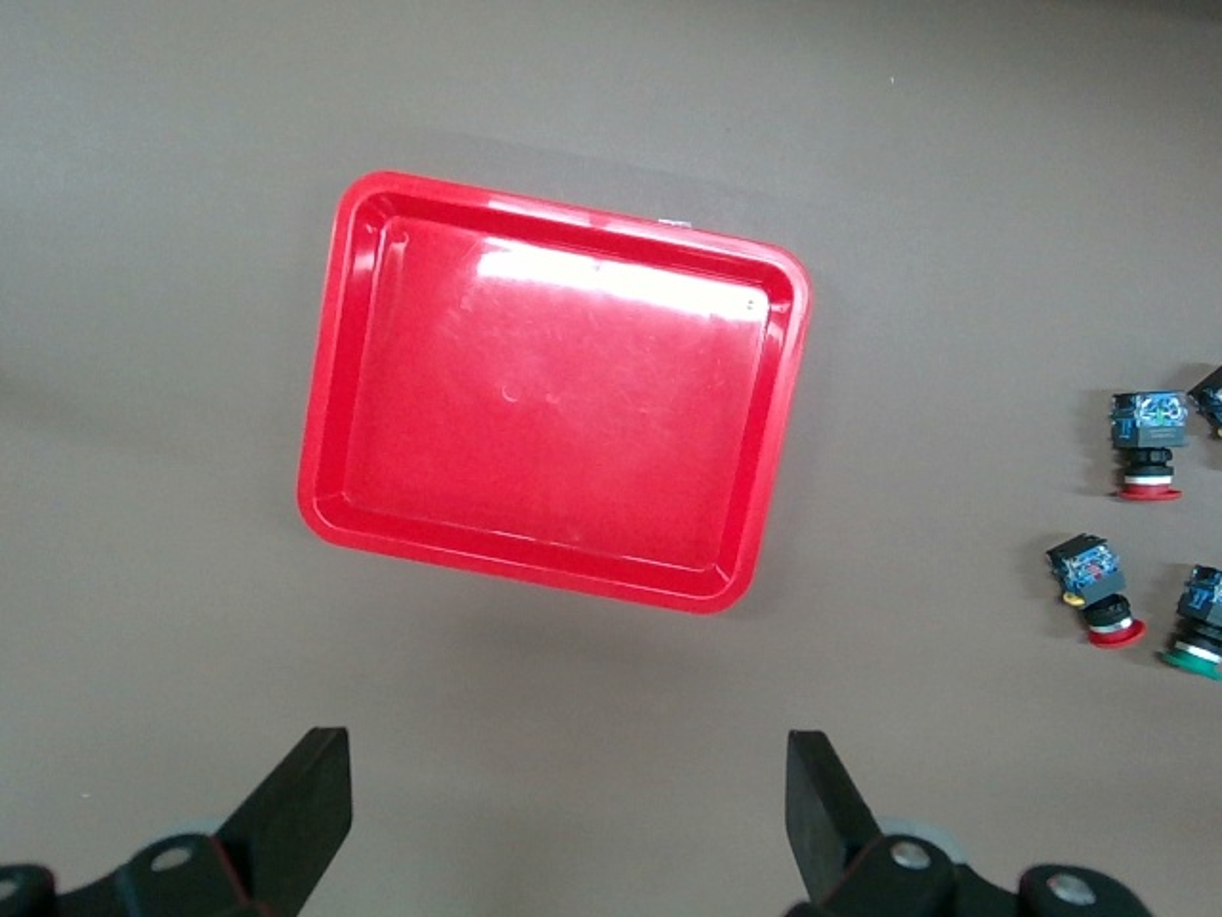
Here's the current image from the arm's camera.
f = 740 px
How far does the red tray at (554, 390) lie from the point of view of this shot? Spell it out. five hundred forty millimetres
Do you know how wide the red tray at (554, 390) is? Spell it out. three hundred twenty-five millimetres
